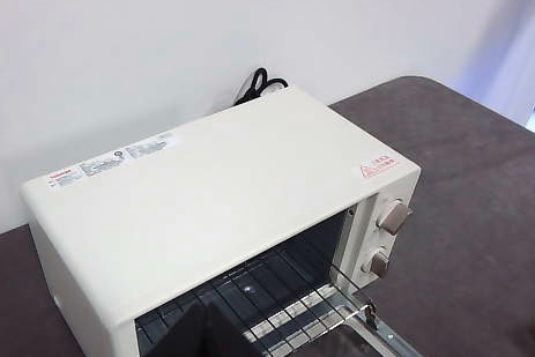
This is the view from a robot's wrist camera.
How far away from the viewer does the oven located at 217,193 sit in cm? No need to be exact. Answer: 51 cm
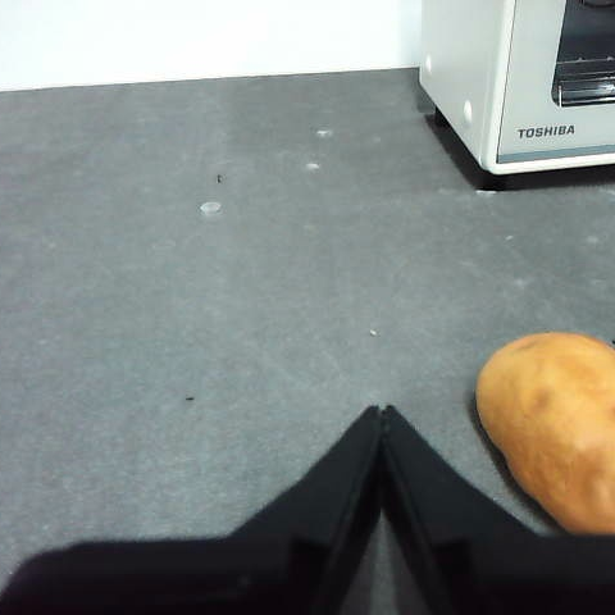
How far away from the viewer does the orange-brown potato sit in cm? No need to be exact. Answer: 20 cm
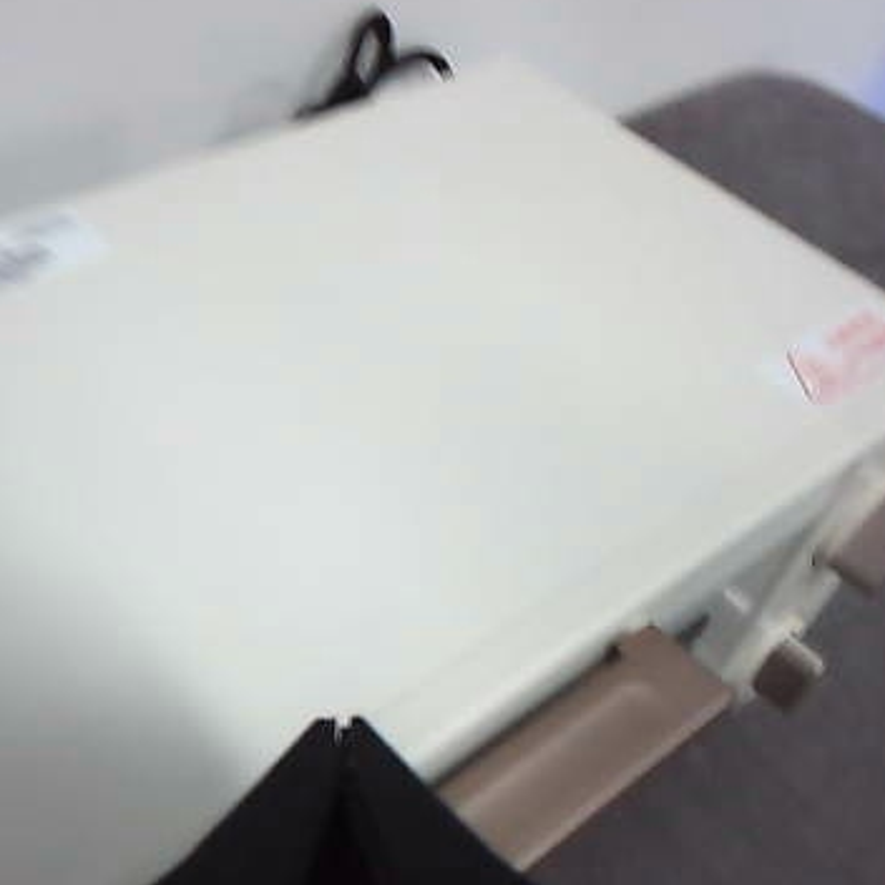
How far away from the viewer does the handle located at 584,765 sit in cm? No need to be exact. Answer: 24 cm
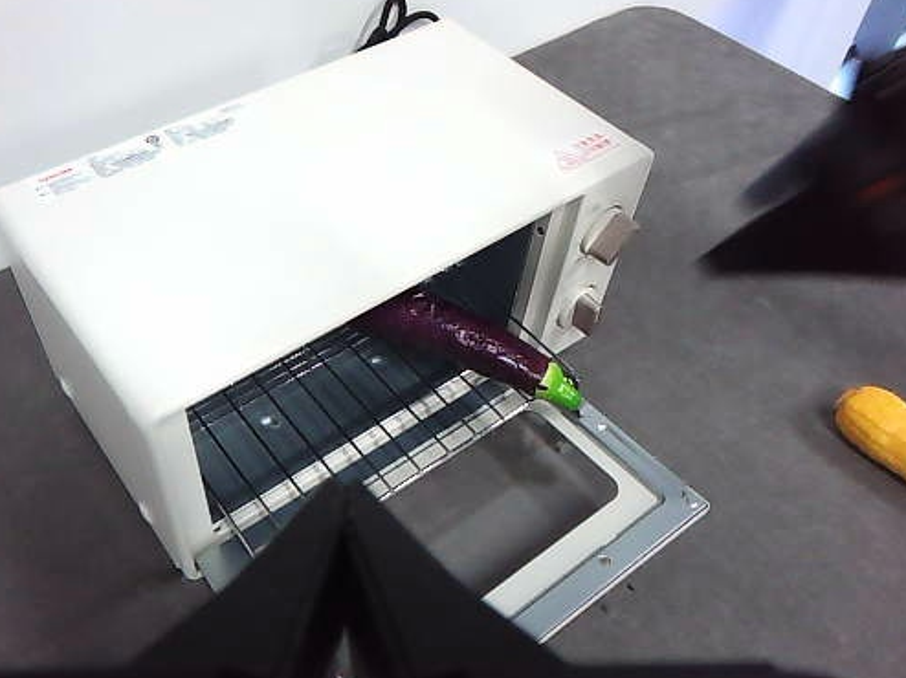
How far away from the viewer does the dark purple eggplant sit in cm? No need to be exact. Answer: 55 cm
